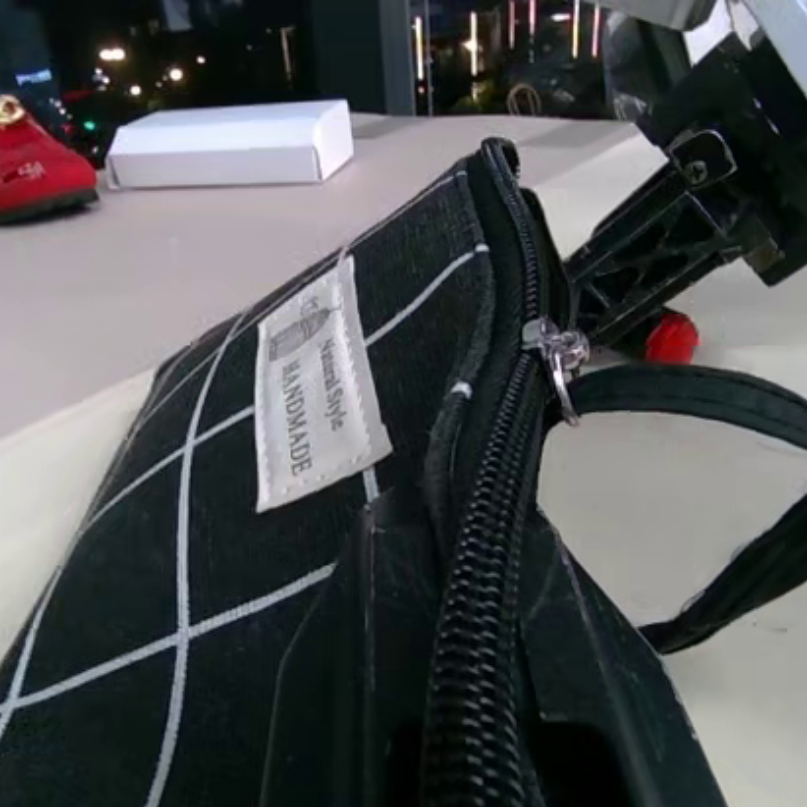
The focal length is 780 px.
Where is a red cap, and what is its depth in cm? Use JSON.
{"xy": [674, 342], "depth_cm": 24.5}
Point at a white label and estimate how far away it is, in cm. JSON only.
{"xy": [321, 423], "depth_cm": 14.4}
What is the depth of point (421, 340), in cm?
13.3
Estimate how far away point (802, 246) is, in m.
0.207
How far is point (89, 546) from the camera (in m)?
0.178
